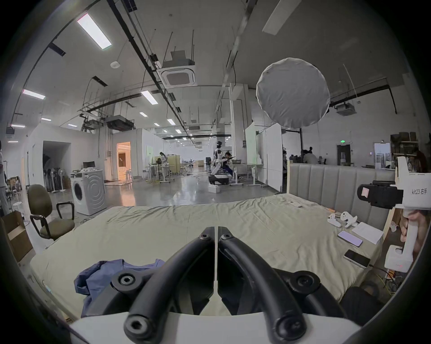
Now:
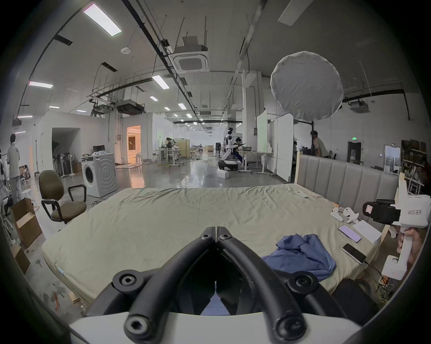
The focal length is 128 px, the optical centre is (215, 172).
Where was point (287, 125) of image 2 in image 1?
[275, 135]
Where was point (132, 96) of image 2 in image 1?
[122, 112]
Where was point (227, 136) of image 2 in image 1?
[216, 150]
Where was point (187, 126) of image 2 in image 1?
[177, 142]
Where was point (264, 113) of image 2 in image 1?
[252, 125]
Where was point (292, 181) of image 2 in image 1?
[284, 191]
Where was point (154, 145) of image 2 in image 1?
[144, 162]
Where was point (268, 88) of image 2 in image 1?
[255, 99]
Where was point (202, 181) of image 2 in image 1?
[194, 197]
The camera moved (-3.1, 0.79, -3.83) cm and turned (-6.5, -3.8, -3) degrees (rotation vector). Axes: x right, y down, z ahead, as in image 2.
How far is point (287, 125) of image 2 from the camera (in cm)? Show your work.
Same point in image 1: (275, 135)
Lens distortion: too large to triangulate
Estimated depth ≈ 276.0 cm
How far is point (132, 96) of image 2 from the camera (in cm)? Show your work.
Same point in image 1: (122, 112)
Lens distortion: too large to triangulate
Estimated depth ≈ 554.0 cm
